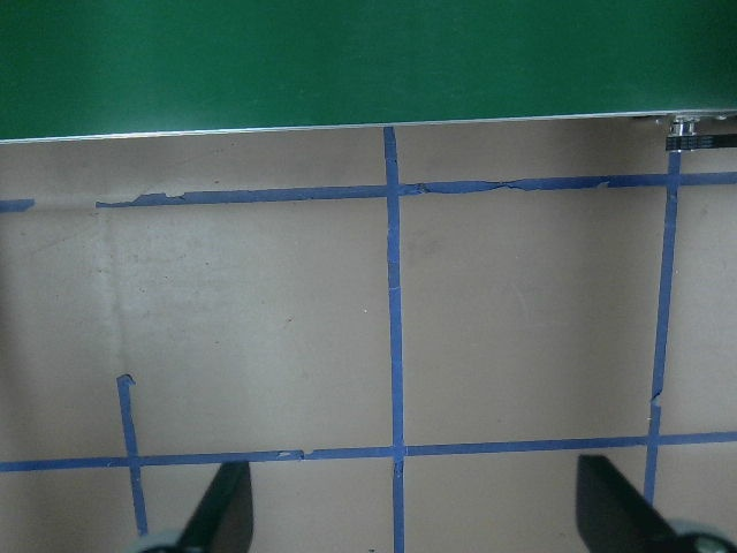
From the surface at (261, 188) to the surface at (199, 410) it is 224 millimeters.
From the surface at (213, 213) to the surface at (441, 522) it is 380 millimeters.
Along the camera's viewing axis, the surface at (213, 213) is 479 millimeters out.
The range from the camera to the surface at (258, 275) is 491 millimeters.
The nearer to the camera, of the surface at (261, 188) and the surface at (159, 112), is the surface at (159, 112).
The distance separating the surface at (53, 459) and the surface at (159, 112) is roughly 374 millimeters.
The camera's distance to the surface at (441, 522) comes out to 543 millimeters.
